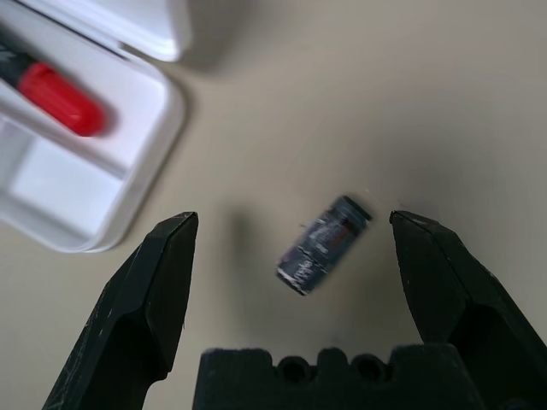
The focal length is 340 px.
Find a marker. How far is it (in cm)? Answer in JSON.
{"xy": [44, 87], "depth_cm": 13.9}
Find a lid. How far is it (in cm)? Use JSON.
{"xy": [152, 26], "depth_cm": 12.2}
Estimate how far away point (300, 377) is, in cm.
6.1
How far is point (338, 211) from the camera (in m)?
0.129
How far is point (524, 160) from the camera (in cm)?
13.4
